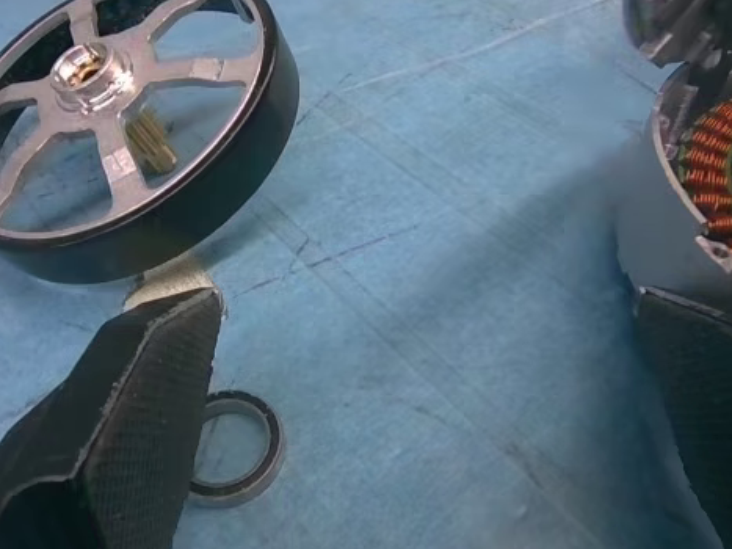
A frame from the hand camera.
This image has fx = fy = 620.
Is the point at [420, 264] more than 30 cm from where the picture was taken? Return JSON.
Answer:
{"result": false}
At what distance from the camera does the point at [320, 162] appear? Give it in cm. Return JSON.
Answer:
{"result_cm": 16.2}
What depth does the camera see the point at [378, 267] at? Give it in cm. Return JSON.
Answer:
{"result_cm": 13.7}
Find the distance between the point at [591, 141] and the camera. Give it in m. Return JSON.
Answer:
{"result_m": 0.165}
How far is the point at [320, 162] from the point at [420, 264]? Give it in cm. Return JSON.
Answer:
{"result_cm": 4.4}
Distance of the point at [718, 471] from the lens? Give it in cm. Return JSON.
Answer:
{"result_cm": 8.1}
